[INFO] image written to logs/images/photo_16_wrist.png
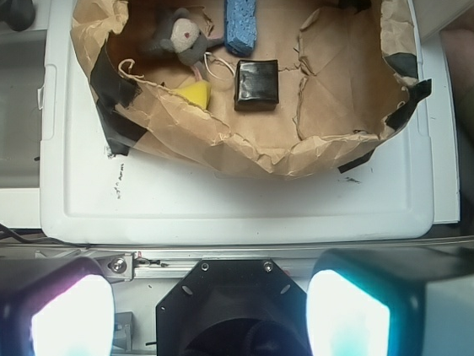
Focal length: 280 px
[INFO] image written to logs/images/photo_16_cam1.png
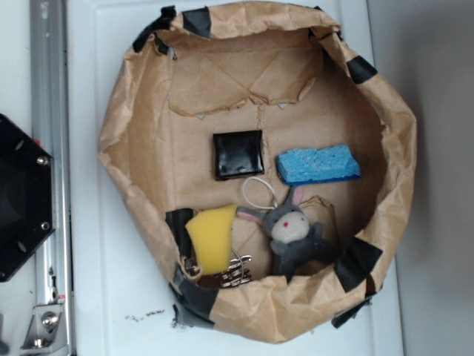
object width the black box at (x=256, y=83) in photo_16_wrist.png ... 4.1 centimetres
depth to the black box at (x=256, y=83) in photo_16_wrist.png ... 27.1 centimetres
